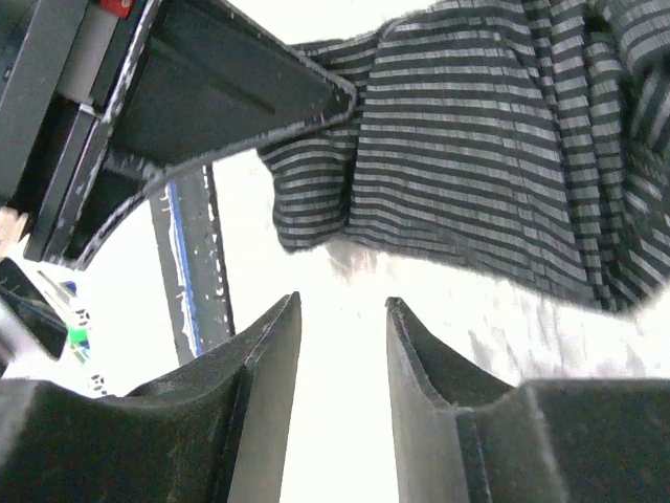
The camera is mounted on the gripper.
### Is pixel 405,292 nearer the camera than pixel 252,227, or is it the reverse? Reply in plain English.
Checking pixel 405,292 against pixel 252,227, the one with less depth is pixel 405,292.

### which is nearer, pixel 2,304 or pixel 327,396
Reply in plain English.
Checking pixel 2,304 against pixel 327,396, the one with less depth is pixel 2,304.

### Straight-line distance, pixel 469,150 to pixel 327,396 (centimetres)? Round it. Reply in plain English.
Measured point to point, pixel 469,150 and pixel 327,396 are 19 centimetres apart.

### How far away does pixel 566,166 sit from the point where this was shot (centimetres)? Round it. Reply in plain English.
Seen from the camera, pixel 566,166 lies at a depth of 12 centimetres.

### What's the range from the camera to pixel 469,150 (centimetres)? Round it. Reply in plain English.
Seen from the camera, pixel 469,150 lies at a depth of 14 centimetres.

### So how far away from us is pixel 181,84 in this picture (centimetres)? Round it. Reply in plain English.
The camera sees pixel 181,84 at a depth of 16 centimetres.

